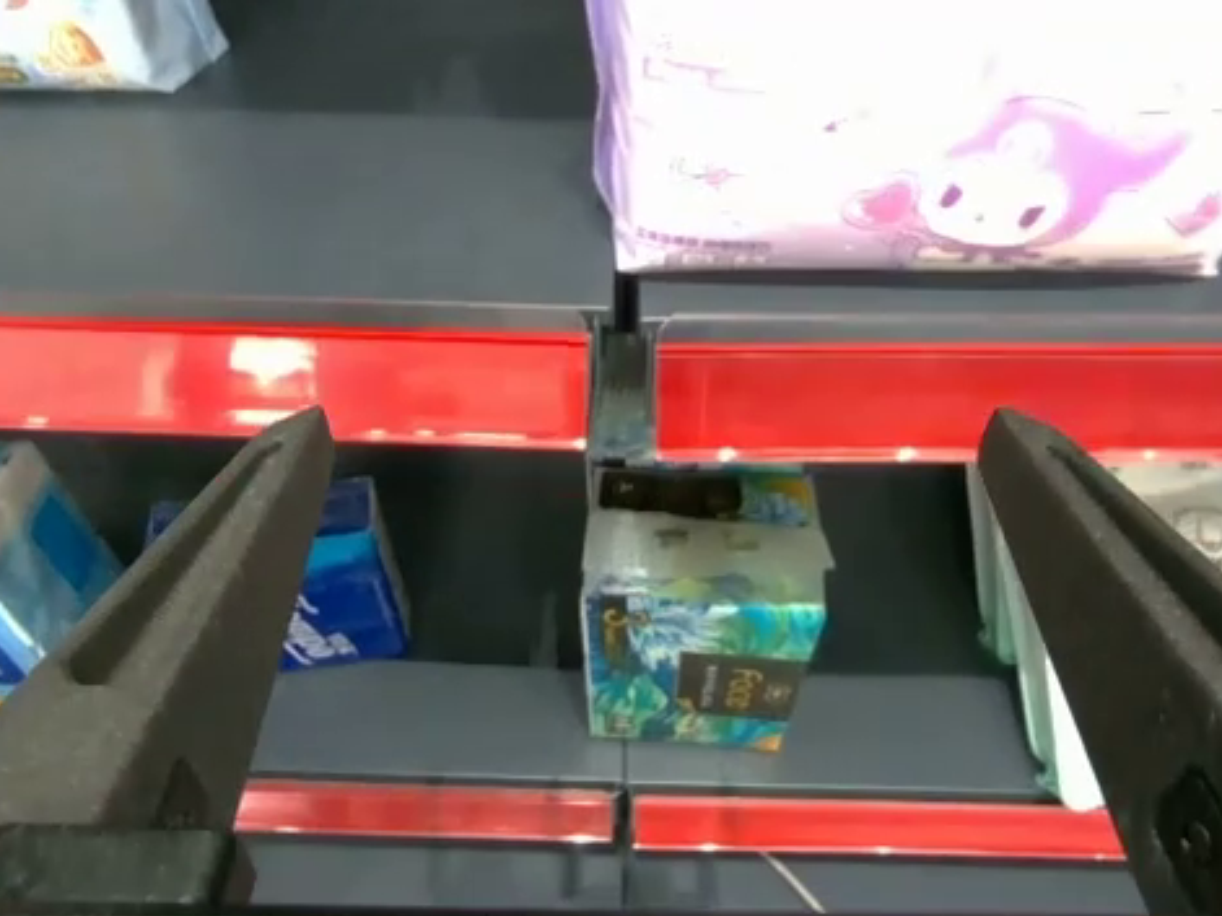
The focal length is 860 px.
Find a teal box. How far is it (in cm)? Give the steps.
Position in the image: (709, 637)
Opposite edges: (582, 599), (826, 610)
Size in pixels = sqrt((826 - 582)**2 + (610 - 599)**2) = 244 px
True size ~ 13.0 cm
Depth = focal length * true size / size in pixels = 860 * 13.0 / 244 = 45.8 cm
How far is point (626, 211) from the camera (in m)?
0.282
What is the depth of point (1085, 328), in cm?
27.5
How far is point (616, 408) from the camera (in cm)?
29.5
